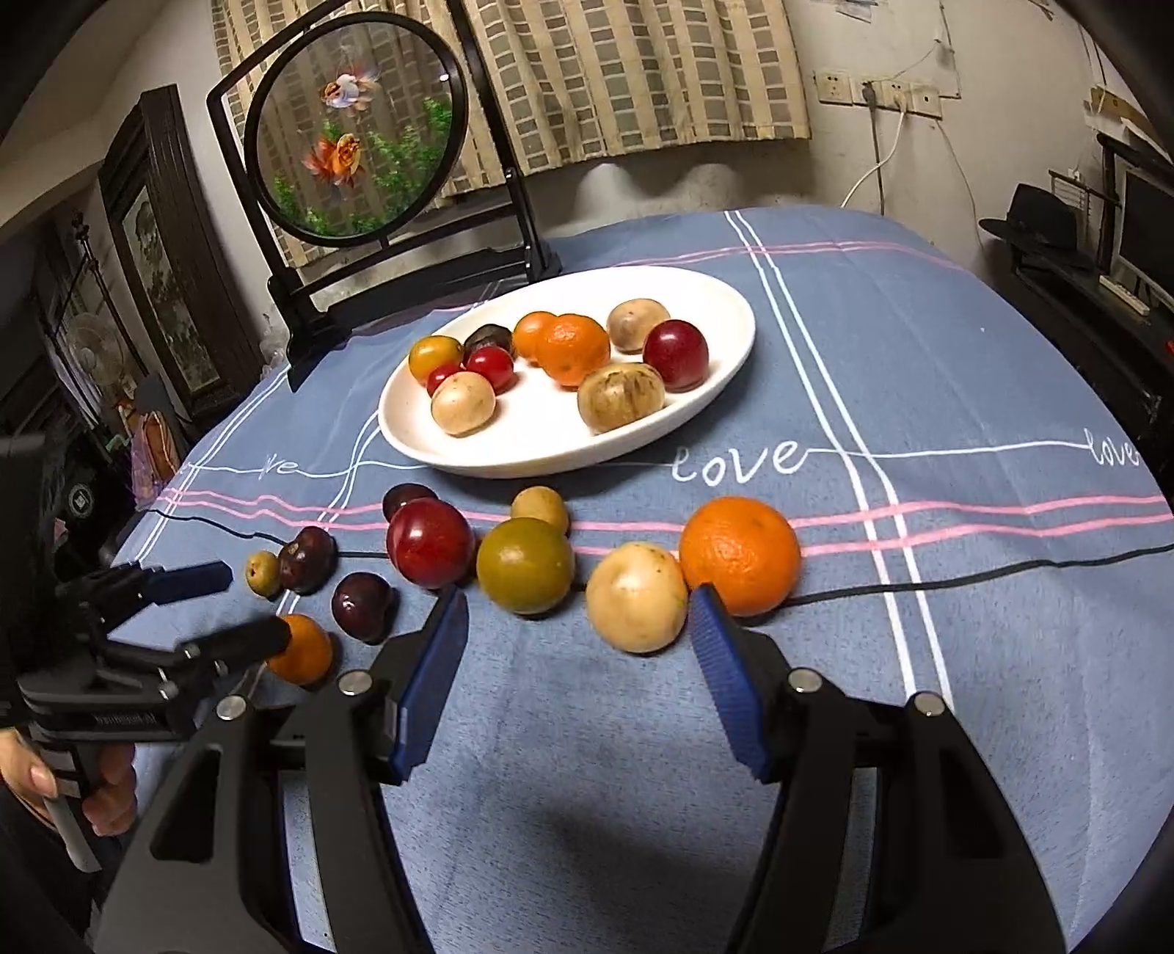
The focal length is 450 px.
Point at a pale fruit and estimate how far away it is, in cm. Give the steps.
Position in the image: (636, 599)
Edges: (636, 541), (636, 654)
Apparent size = 654 − 541 = 113 px
Real size ≈ 3.9 cm
Depth = focal length × real size ÷ apparent size = 450 × 3.9 ÷ 113 = 15.5 cm
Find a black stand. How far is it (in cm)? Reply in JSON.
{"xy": [352, 124], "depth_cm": 33.0}
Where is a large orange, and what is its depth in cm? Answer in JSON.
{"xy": [739, 553], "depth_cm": 13.7}
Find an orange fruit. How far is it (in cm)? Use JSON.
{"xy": [301, 649], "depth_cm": 16.3}
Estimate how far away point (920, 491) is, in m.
0.15
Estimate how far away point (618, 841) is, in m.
0.10
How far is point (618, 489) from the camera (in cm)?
21.6
